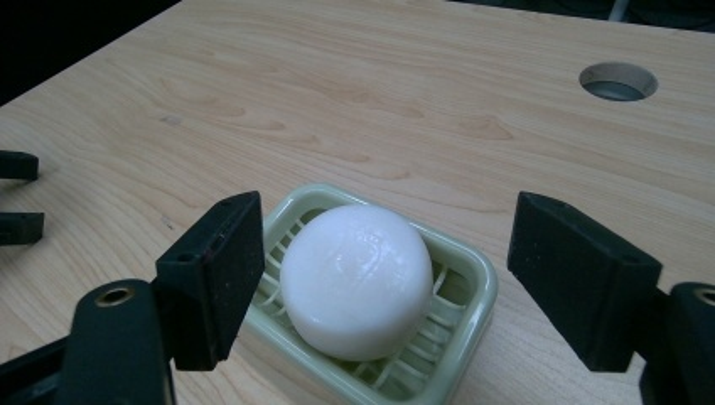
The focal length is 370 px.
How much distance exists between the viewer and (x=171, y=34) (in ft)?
1.496

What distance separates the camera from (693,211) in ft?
0.648

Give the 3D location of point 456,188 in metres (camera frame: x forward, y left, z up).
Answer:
(0.234, -0.063, 0.009)

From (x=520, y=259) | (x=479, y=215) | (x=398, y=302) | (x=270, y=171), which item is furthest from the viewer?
(x=270, y=171)

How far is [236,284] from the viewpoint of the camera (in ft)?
0.261

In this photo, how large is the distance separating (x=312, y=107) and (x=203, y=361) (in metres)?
0.267

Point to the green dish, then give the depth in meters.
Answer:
(471, 296), 0.160 meters

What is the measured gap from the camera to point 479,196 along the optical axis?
0.227 meters

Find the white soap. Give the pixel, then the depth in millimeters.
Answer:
(356, 280), 147 millimeters

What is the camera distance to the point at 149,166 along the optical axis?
0.991 feet

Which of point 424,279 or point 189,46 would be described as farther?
point 189,46

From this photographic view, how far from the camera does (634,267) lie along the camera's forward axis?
0.064 metres

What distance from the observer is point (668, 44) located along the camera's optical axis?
0.941ft

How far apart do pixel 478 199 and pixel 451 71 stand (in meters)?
0.139

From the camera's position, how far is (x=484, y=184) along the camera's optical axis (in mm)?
232

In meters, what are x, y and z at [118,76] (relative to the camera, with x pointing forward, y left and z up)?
(0.411, 0.269, 0.142)

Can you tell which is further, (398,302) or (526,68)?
(526,68)

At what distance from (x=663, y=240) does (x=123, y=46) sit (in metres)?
0.571

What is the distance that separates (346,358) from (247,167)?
177 millimetres
